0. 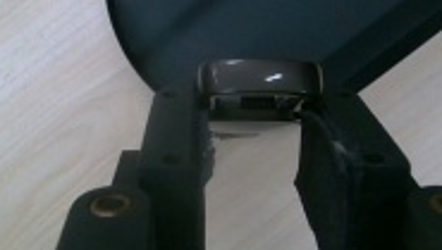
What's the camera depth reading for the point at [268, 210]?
Somewhere near 30 cm.

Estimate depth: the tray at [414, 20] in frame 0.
It's about 29 cm away.

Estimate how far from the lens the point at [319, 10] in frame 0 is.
Approximately 28 cm.

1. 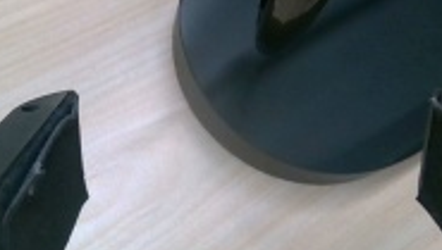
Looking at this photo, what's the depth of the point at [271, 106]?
Looks like 27 cm.

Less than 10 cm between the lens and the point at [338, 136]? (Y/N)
N

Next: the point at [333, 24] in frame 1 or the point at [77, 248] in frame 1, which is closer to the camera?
The closer one is the point at [77, 248] in frame 1.

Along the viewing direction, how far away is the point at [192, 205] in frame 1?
25 cm or so.

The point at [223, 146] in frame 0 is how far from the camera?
I'd say 29 cm.

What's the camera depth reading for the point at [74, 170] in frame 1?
Roughly 10 cm from the viewpoint.

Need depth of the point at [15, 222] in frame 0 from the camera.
Somewhere near 29 cm.

